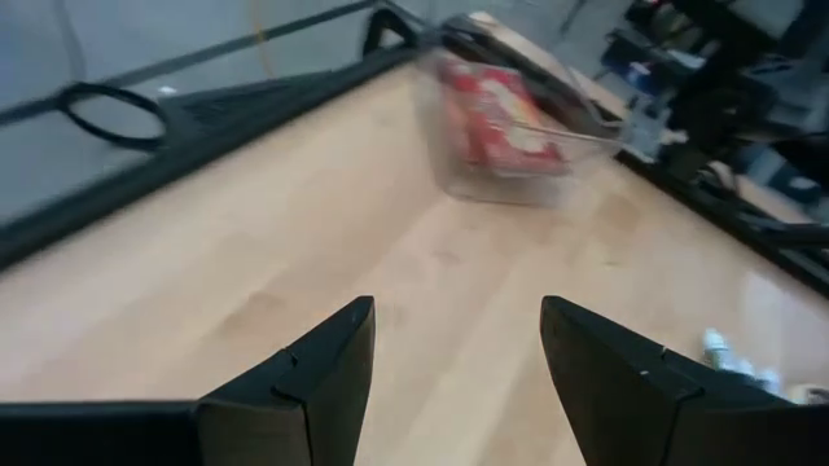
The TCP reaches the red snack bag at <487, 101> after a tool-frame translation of 0.064 meters right, 0.039 meters up and 0.381 meters forward.
